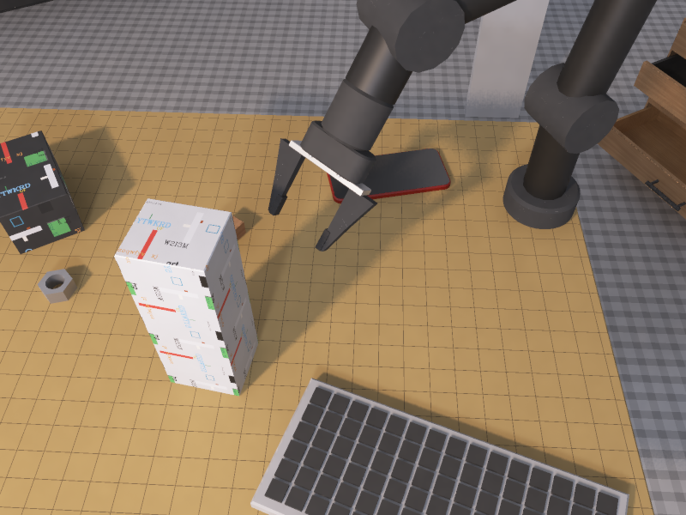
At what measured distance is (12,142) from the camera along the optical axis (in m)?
0.77

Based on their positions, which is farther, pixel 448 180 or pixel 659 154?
pixel 659 154

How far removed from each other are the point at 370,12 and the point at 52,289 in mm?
440

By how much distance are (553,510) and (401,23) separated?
1.377 feet

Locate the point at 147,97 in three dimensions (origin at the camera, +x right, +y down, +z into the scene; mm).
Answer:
(-655, -537, 2124)

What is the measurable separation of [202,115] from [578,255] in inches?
21.15

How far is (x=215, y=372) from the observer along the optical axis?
0.59 meters

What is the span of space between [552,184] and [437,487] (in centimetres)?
36.6

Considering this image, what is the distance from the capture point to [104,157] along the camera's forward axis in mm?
841

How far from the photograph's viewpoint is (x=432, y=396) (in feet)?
2.03

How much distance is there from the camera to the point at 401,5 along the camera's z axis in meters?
0.50

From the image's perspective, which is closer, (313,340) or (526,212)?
(313,340)

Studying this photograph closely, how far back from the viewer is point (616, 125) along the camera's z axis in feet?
5.95

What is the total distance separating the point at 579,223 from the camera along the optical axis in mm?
763

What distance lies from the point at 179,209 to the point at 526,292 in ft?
1.29

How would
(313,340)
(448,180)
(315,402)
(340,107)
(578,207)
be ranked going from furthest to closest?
(578,207)
(448,180)
(313,340)
(315,402)
(340,107)

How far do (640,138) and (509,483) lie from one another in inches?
61.98

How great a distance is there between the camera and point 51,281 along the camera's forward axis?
69.9 centimetres

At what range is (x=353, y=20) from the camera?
2422mm

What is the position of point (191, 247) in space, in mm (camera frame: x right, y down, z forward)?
(-115, -7, 481)

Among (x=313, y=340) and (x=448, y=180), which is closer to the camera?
(x=313, y=340)

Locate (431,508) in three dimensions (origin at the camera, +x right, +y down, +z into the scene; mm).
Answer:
(75, 213, 536)

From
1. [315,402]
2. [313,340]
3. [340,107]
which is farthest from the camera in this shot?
[313,340]
